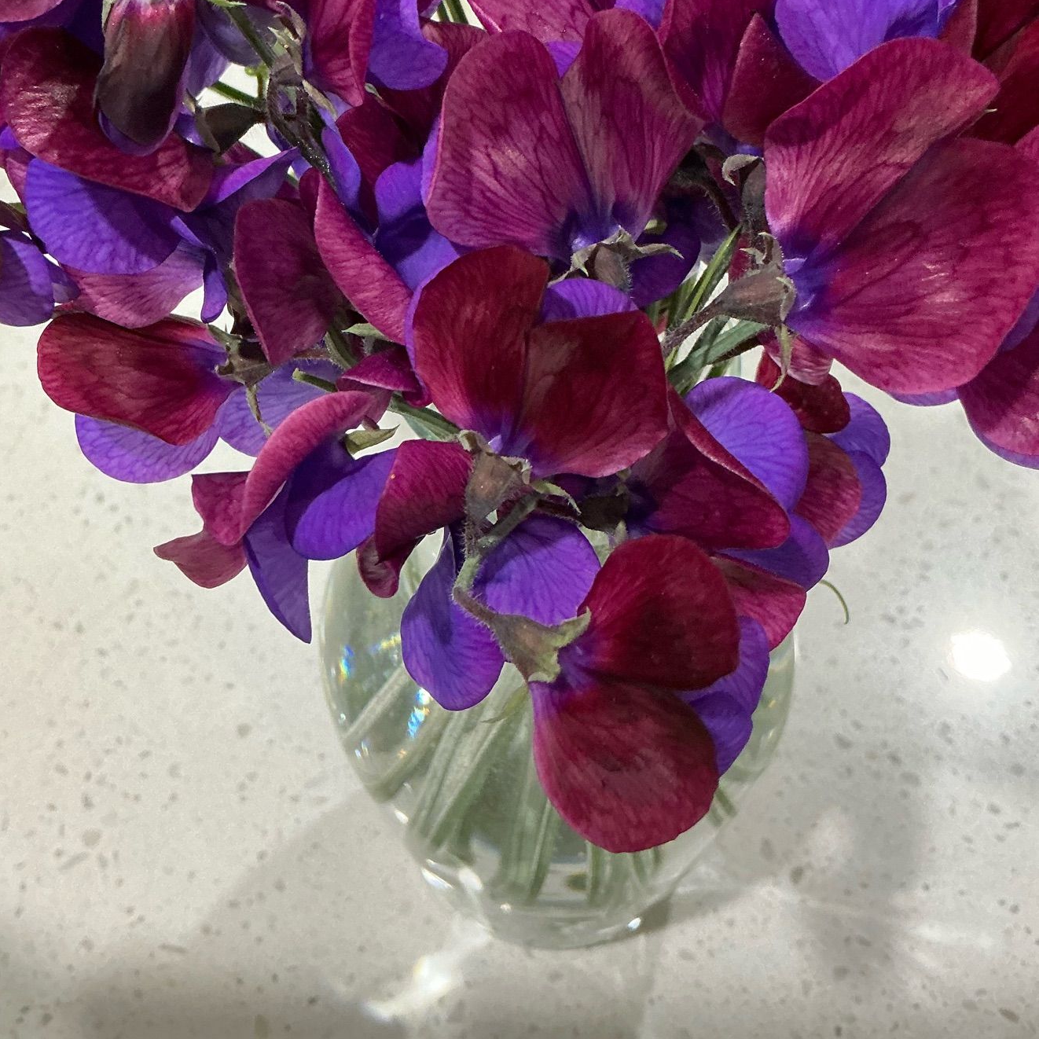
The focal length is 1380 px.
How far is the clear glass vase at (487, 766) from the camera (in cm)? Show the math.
Edges: (320, 656), (781, 739)
Real size ≈ 17.6 cm
Apparent size = sqrt((781 - 320)^2 + (739 - 656)^2) = 468 px
Depth = focal length * real size / apparent size = 1380 * 17.6 / 468 = 51.9 cm
